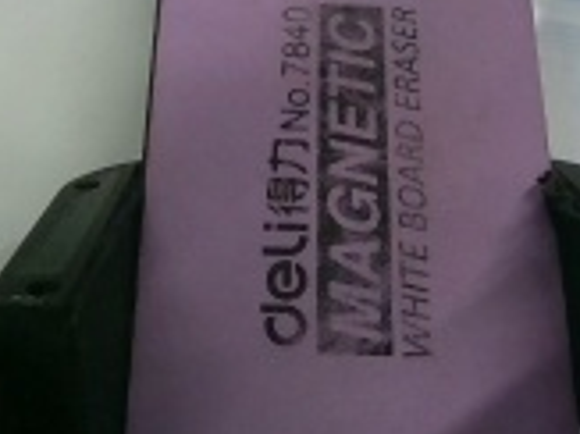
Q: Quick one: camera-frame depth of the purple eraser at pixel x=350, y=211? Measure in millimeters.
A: 85 millimeters.
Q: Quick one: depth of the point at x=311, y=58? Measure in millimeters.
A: 90 millimeters.
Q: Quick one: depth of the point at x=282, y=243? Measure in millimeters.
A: 83 millimeters.
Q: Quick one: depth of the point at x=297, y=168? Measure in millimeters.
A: 86 millimeters.
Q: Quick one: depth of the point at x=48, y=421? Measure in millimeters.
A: 69 millimeters.
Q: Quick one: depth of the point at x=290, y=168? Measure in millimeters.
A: 86 millimeters.
